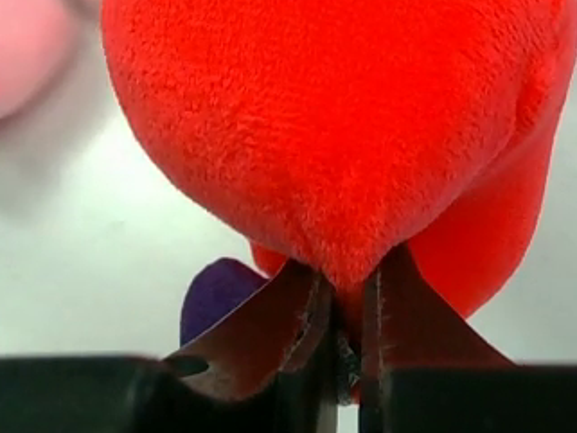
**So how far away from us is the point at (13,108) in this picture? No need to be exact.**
37 centimeters

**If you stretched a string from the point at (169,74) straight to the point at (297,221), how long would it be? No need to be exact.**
3 centimeters

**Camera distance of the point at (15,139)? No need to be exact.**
40 centimeters

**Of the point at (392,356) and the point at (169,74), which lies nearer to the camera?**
the point at (392,356)

